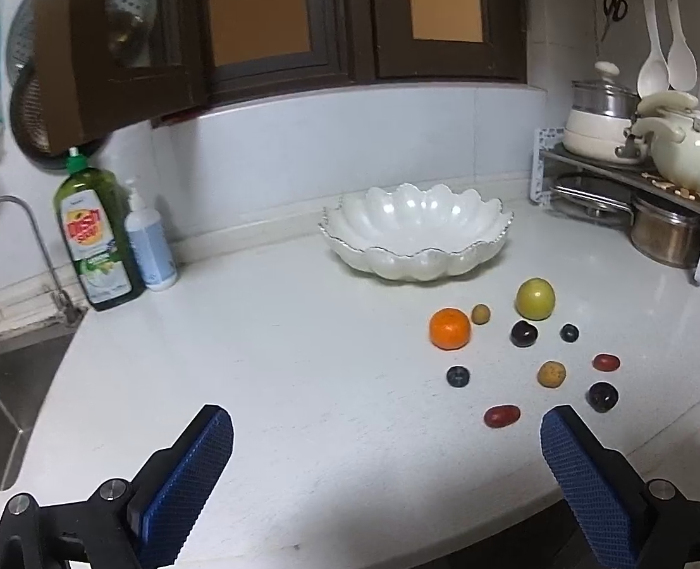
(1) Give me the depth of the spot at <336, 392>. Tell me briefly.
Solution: The depth of the spot at <336, 392> is 36.2 centimetres.
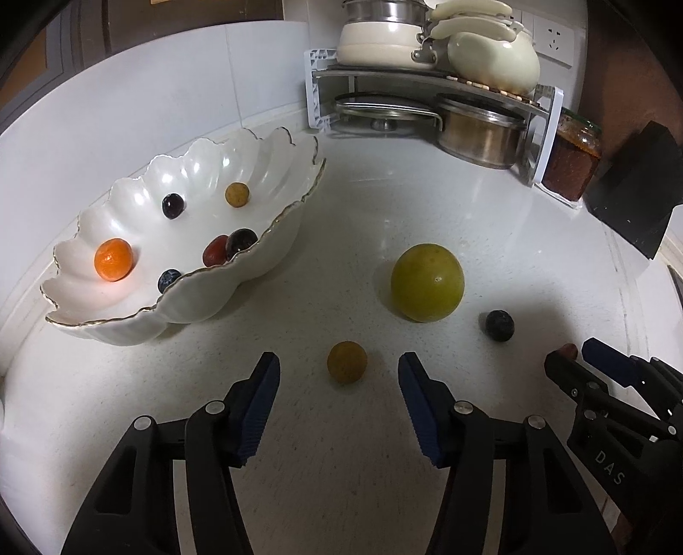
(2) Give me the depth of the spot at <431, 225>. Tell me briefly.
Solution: The depth of the spot at <431, 225> is 23.4 centimetres.
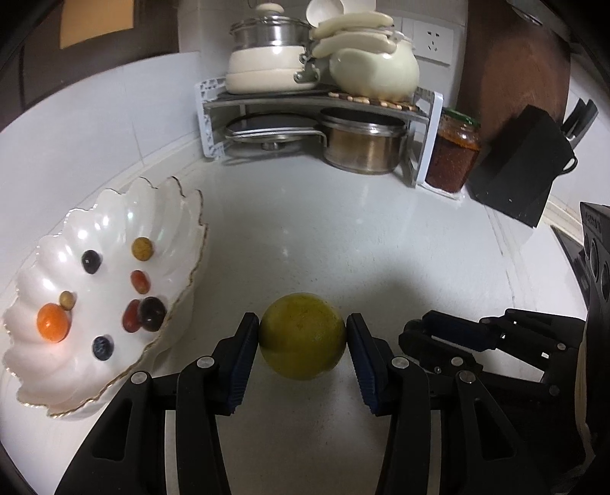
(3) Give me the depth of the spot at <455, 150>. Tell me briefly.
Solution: The depth of the spot at <455, 150> is 28.8 centimetres.
